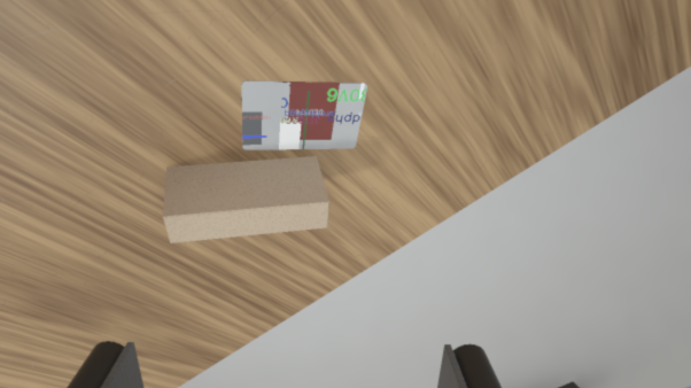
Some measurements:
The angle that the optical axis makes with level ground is 46°.
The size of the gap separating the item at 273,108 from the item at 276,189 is 0.7 cm.
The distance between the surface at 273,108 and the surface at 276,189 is 5.6 cm.
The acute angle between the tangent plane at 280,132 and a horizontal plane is 0°.
